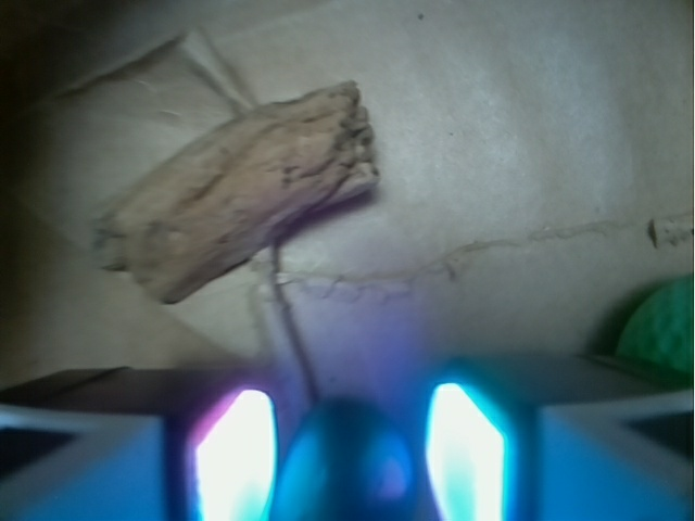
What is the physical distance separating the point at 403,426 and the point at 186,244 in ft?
0.193

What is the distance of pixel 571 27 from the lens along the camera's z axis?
0.223 feet

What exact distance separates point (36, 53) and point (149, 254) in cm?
6.4

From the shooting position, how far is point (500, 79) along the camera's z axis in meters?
0.071

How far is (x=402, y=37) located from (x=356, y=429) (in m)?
0.082

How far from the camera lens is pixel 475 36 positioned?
71 mm

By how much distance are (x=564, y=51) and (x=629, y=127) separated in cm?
2.1

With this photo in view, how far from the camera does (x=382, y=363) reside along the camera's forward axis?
0.078 metres

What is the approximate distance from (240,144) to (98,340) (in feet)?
0.205

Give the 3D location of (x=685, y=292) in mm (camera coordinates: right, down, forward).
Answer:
(61, 5, 55)

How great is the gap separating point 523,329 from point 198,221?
0.223ft

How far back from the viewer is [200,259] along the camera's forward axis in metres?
0.069

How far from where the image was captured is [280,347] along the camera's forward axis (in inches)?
3.13

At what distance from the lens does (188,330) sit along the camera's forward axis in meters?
0.082

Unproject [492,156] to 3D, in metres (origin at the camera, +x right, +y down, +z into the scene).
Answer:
(0.033, -0.022, 0.072)

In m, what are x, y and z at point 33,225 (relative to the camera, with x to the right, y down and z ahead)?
(-0.076, -0.010, 0.086)

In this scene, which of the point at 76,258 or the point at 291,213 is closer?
the point at 291,213

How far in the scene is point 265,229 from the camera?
67 millimetres

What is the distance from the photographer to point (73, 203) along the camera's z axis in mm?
84
